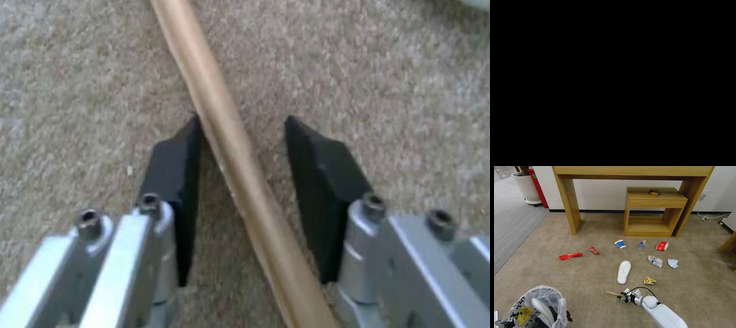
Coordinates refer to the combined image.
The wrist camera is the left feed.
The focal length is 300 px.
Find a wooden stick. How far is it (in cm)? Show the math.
Position in the image: (212, 106)
Edge pixels: (206, 137), (242, 120)
Apparent size = sqrt((242 - 206)^2 + (137 - 120)^2) = 40 px
Physical size ≈ 1.6 cm
Depth = focal length * physical size / apparent size = 300 * 1.6 / 40 = 12.0 cm
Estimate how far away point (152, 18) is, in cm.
15.1
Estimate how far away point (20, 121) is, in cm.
14.1
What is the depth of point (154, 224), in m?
0.075
